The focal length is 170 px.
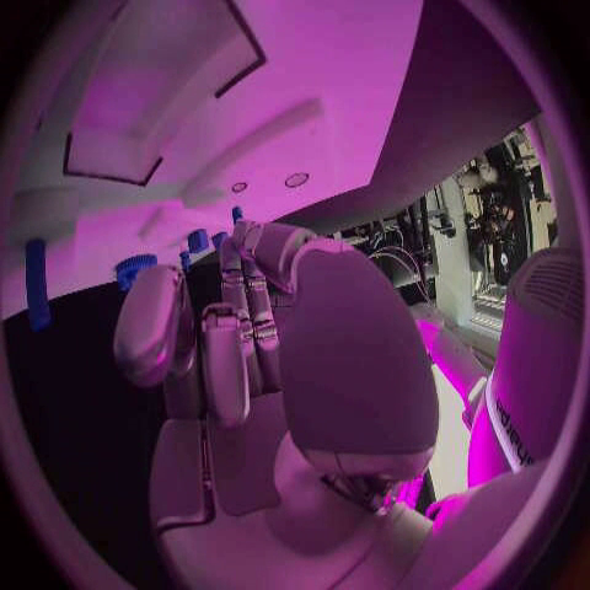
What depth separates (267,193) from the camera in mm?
146

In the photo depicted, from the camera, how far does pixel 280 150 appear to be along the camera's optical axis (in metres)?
0.093

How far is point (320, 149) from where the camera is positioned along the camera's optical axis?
0.105m

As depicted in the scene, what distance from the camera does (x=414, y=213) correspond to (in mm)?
458

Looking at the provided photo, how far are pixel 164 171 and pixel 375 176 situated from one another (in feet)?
0.748

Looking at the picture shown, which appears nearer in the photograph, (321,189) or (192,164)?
(192,164)

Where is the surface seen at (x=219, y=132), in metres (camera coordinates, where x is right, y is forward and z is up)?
(-0.037, 0.066, 0.067)

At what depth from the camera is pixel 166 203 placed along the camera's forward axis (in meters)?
0.099

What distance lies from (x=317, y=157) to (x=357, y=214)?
0.326 m

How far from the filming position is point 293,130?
3.10 inches

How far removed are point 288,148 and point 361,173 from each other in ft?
0.388

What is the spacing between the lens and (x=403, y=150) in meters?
0.126

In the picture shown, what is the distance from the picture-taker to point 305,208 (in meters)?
0.245

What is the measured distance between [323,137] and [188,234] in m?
0.156

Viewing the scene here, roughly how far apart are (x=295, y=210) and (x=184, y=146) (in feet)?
0.627

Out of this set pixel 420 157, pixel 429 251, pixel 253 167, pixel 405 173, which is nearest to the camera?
pixel 253 167

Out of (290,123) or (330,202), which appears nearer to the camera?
(290,123)

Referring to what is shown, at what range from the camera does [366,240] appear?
4.856 feet

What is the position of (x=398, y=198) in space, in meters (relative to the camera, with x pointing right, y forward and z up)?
(0.249, 0.314, 0.176)

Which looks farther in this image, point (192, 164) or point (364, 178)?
point (364, 178)

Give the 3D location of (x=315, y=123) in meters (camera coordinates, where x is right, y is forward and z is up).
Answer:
(0.014, 0.078, 0.081)

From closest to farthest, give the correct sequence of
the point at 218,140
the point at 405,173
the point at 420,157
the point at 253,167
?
the point at 218,140 < the point at 253,167 < the point at 420,157 < the point at 405,173

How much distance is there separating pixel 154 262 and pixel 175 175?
156mm
